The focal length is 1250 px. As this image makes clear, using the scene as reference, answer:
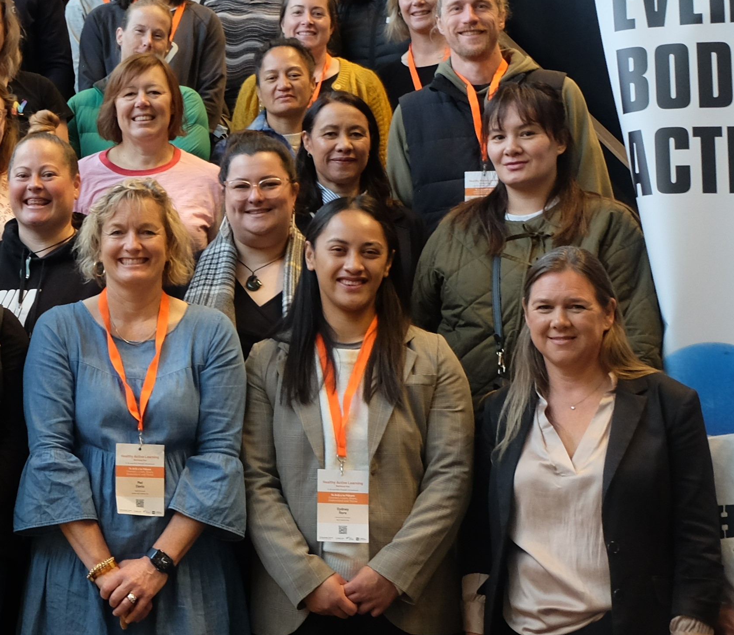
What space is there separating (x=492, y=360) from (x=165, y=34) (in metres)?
1.75

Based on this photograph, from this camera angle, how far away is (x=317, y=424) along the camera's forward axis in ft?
8.76

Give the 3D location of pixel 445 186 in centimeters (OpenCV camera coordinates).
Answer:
(21, -36, 349)

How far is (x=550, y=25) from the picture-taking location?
16.3 feet

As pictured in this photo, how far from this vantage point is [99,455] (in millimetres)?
2594

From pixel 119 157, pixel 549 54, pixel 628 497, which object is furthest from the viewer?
pixel 549 54

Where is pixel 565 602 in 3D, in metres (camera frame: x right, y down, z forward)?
(0.37, 0.53, 2.49)

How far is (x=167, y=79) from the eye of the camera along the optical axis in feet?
11.4

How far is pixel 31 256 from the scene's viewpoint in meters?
3.06

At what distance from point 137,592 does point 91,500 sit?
8.1 inches

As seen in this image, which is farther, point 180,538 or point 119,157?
point 119,157

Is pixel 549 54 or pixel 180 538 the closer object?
pixel 180 538

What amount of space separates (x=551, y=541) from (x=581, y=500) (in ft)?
0.32

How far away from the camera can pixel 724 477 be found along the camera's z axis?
266 cm

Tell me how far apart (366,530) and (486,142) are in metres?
1.11

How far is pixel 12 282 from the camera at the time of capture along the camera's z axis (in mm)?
3043

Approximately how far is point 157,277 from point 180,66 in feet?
5.42

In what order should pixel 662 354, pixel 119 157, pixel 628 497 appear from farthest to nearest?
pixel 119 157, pixel 662 354, pixel 628 497

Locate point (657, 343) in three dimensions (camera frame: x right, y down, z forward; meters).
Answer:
(0.65, 0.05, 2.95)

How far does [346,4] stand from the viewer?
16.2 ft

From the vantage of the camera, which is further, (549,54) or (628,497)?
(549,54)

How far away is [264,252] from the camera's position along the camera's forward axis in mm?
3047

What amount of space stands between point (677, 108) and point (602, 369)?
0.73 m
